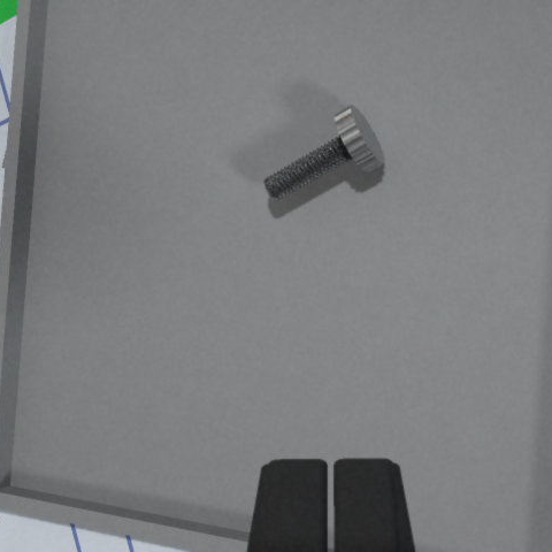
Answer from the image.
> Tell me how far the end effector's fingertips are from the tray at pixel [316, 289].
117 mm from the fingertips.
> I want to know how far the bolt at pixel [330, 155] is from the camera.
That's 237 mm.
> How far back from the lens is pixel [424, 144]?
The depth is 241 mm.
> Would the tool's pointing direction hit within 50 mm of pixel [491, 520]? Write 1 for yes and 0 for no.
0
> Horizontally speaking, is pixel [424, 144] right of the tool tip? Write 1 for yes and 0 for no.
1
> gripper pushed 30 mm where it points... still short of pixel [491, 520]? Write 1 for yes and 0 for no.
1
